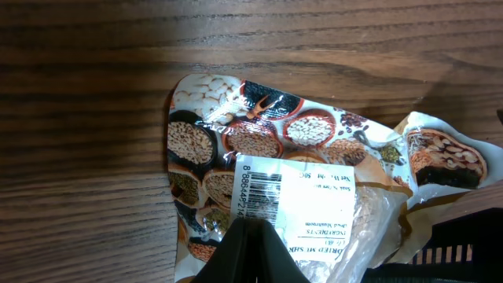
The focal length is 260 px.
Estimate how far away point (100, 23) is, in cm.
8.1
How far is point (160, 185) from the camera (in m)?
0.107
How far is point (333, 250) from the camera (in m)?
0.106
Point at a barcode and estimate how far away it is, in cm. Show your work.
Position in the image: (262, 203)
Opposite edges: (248, 197), (278, 199)
Size in pixels = √((278 - 248)² + (199 - 197)²) = 30 px
Real size ≈ 1.2 cm
Depth = focal length · real size / size in pixels = 260 · 1.2 / 30 = 10.4 cm
